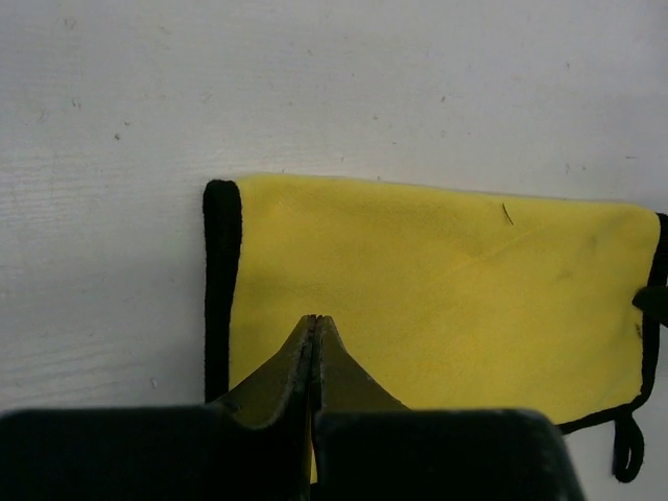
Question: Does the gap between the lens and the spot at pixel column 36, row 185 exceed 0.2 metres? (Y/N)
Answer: N

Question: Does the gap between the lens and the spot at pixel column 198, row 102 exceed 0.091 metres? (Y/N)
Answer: Y

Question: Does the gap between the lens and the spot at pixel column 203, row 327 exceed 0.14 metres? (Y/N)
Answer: Y

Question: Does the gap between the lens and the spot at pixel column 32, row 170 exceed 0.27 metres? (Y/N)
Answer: N

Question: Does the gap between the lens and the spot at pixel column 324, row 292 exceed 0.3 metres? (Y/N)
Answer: N

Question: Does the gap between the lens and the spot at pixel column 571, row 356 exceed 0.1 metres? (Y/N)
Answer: Y

